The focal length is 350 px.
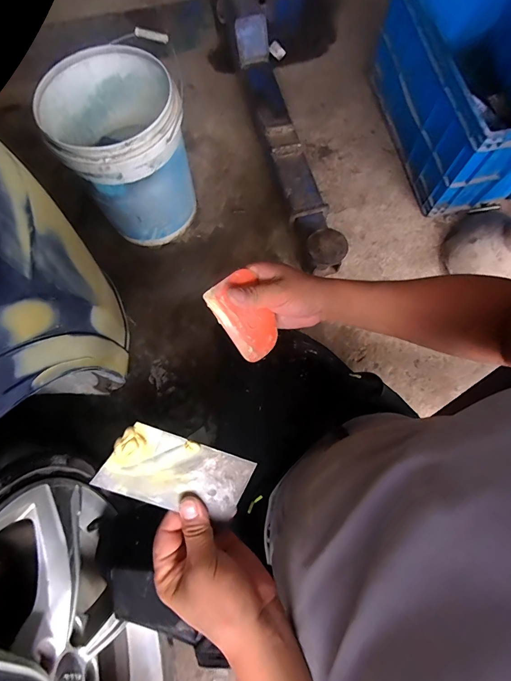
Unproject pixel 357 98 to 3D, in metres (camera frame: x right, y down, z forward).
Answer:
(0.332, -0.786, 1.149)

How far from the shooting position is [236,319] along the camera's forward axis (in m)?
0.395

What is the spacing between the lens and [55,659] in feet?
1.407

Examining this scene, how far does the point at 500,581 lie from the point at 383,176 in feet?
3.660

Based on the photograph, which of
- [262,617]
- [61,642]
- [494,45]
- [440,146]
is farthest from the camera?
[494,45]

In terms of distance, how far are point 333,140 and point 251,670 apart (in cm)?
124.1

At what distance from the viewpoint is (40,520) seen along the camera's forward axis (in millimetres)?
478

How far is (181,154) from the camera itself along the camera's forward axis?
915 mm

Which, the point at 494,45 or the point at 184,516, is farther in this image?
the point at 494,45

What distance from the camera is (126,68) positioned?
2.717 feet

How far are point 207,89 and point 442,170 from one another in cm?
83.1

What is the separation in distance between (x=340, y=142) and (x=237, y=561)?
117.0 centimetres

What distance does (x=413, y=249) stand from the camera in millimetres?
990

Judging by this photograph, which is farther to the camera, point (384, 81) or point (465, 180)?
point (384, 81)

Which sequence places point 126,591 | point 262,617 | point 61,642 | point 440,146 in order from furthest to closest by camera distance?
point 440,146, point 126,591, point 61,642, point 262,617

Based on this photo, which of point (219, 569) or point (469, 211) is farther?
point (469, 211)

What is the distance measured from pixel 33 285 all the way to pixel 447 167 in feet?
3.172

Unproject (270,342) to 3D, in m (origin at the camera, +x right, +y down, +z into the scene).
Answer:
(0.018, 0.003, 0.417)

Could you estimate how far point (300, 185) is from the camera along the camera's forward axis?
96.9cm

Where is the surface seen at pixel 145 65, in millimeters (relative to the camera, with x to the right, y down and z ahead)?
(-247, -620, 796)

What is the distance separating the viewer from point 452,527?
205 mm

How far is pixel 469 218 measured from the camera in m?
1.001

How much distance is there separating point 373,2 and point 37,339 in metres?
1.883
